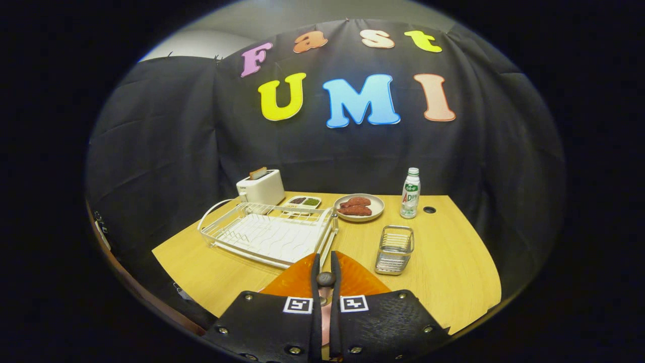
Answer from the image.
Between the orange plate at (x=352, y=280) and the spoon at (x=325, y=278), the distance is 0.7 inches.
The depth of point (x=277, y=110) is 30.6 inches.
The estimated depth of point (x=346, y=115) from the camera is 27.4 inches.
Weighing the spoon at (x=325, y=278) against point (x=244, y=193) for camera distance, the nearer is the spoon at (x=325, y=278).
Seen from the camera, the orange plate at (x=352, y=280) lies at a depth of 3.6 inches.
